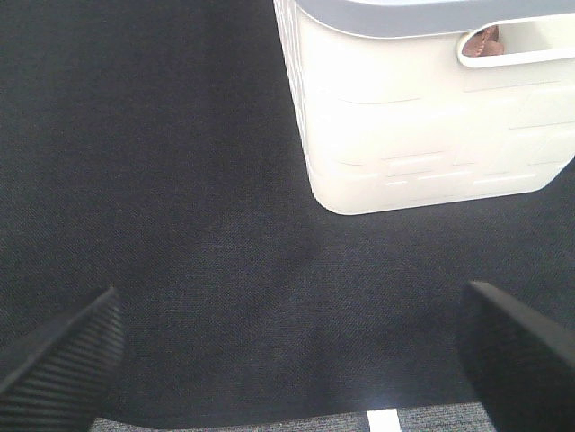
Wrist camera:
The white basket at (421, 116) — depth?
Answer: 27.6cm
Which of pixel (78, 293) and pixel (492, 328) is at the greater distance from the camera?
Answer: pixel (78, 293)
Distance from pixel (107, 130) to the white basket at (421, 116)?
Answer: 31.7cm
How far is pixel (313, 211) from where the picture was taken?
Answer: 39.5cm
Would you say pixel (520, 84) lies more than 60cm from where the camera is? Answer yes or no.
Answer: no
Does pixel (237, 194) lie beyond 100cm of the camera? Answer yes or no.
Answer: no
